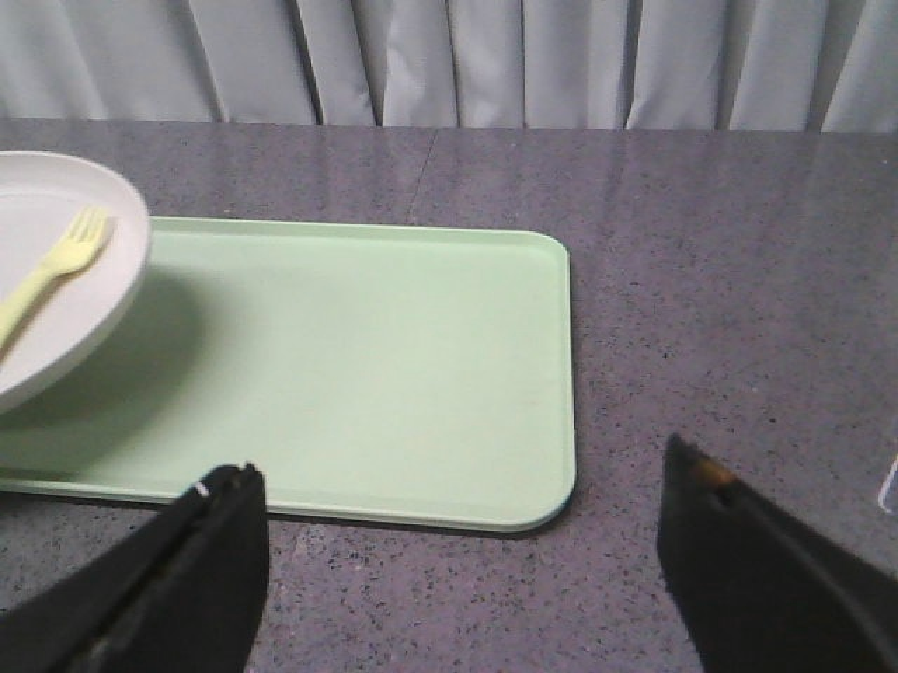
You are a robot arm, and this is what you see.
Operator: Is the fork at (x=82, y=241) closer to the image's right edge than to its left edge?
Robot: no
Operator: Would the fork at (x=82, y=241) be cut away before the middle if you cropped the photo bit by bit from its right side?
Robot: no
